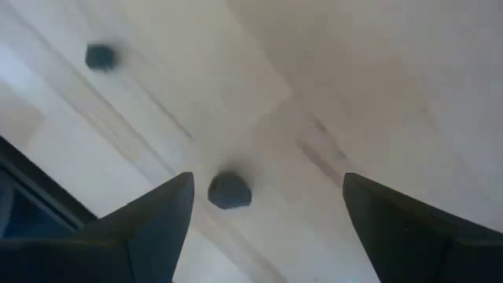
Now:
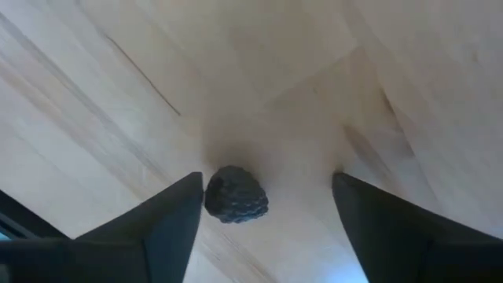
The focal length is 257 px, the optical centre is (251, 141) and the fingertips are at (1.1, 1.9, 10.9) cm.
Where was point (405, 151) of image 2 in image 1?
[340, 154]
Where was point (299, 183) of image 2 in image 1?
[274, 181]
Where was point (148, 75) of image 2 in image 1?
[175, 118]
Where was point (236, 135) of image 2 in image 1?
[230, 151]
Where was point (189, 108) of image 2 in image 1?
[200, 136]
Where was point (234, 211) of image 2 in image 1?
[226, 201]
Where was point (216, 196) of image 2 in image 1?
[214, 191]
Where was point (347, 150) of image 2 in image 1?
[302, 157]
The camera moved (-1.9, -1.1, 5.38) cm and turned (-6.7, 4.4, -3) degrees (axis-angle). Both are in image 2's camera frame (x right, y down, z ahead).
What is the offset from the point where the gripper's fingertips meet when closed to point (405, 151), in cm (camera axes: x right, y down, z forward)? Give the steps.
Match in image 1: (340, 154)
Lens distortion: small
Without the rotation = (340, 154) rotated by (6.7, -4.4, 3) degrees = (318, 128)
Disparity in x = 318 - 405 = -87 px
Pixels from centre = 318 - 251 = 67 px
Depth = (focal length × move right - pixels from centre × move ahead) / disparity = (257 × (-1.9) - 67 × 5.38) / (-87) = (-488.3 - 360.46) / (-87) = -848.76 / (-87) = 9.8 cm
Right of the camera = (x - centre x) × depth / focal length = (405 - 251) × 9.8 / 257 = 5.9 cm
Down from the camera = (y - centre y) × depth / focal length = (151 - 141) × 9.8 / 257 = 0.4 cm
Offset = (right, down, depth) - fingertips = (5.9, 0.4, 9.8) - (1.1, 1.9, 10.9) = (4.8, -1.5, -1.1) cm
Would closing now pinch that exact spot? maybe
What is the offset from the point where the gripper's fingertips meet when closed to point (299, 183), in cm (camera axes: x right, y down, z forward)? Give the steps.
Match in image 1: (274, 181)
Lens distortion: small
Without the rotation = (274, 181) rotated by (6.7, -4.4, 3) degrees = (253, 151)
Disparity in x = 253 - 299 = -46 px
Pixels from centre = 253 - 251 = 2 px
Depth = (focal length × move right - pixels from centre × move ahead) / disparity = (257 × (-1.9) - 2 × 5.38) / (-46) = (-488.3 - 10.76) / (-46) = -499.06 / (-46) = 10.8 cm
Right of the camera = (x - centre x) × depth / focal length = (299 - 251) × 10.8 / 257 = 2.0 cm
Down from the camera = (y - centre y) × depth / focal length = (183 - 141) × 10.8 / 257 = 1.8 cm
Offset = (right, down, depth) - fingertips = (2.0, 1.8, 10.8) - (1.1, 1.9, 10.9) = (0.9, -0.1, -0.1) cm
Would closing now pinch that exact spot? yes
